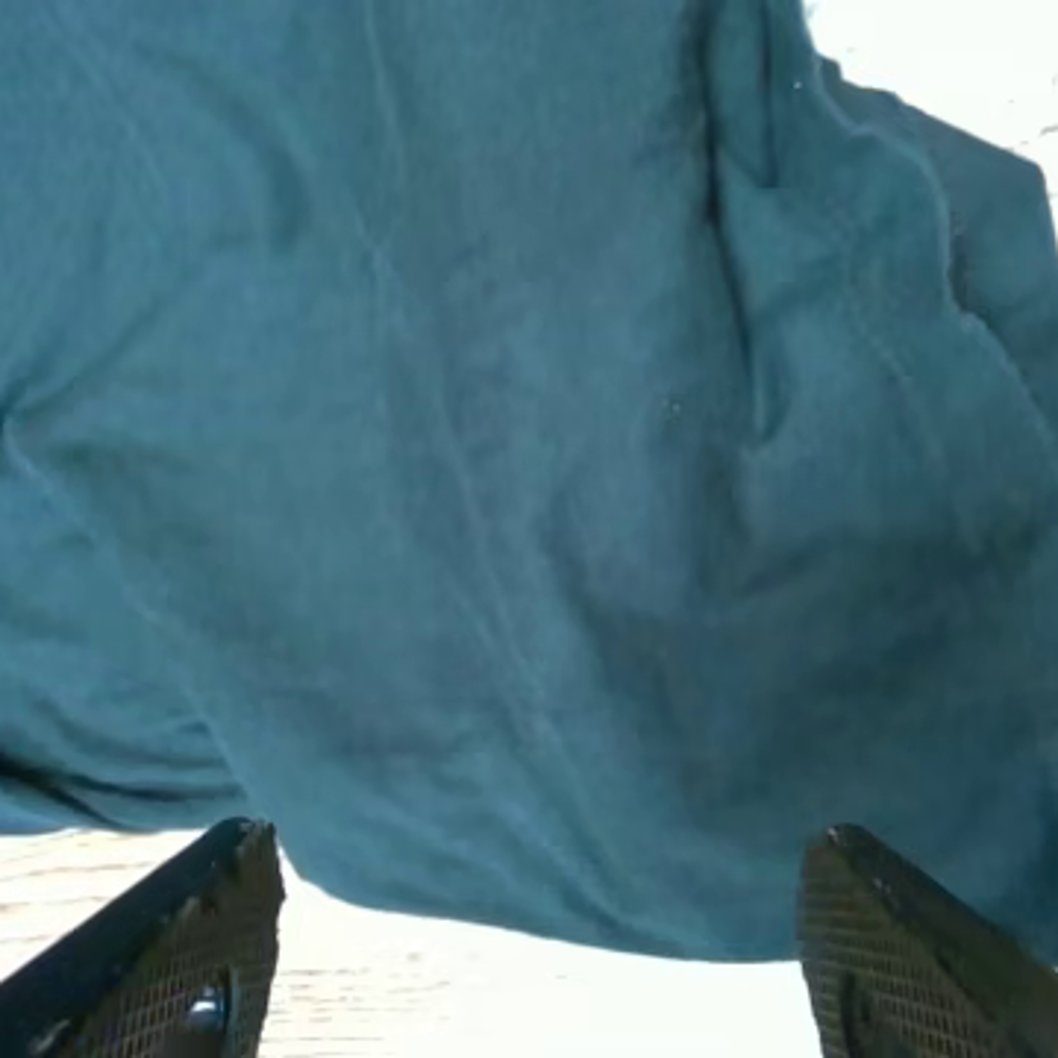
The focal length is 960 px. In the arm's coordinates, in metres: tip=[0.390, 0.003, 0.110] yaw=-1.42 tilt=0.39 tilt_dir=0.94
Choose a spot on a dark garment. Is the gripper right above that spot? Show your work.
Dark garment: pixel (357, 421)
Where the gripper would land: (693, 605)
Gap right in the image ≈ -0.080 m
Gap up in the image ≈ 0.037 m
Image right, in the arm's axes = (cos(yaw), sin(yaw)) = (cos(-1.42), sin(-1.42)) = (0.150, -0.989)
Image up, in the arm's axes = (-sin(yaw), cos(yaw)) = (0.989, 0.150)
Move = gap right · image right + gap up · image up = -0.080 · (0.150, -0.989) + 0.037 · (0.989, 0.150) = (0.025, 0.085) m
New position = tip + move = (0.390, 0.003) + (0.025, 0.085) = (0.415, 0.088) m
Distance to move = √(0.025² + 0.085²) = 0.089 m
Lined up (within 0.02 m)? 0.089 ≥ 0.02, so no
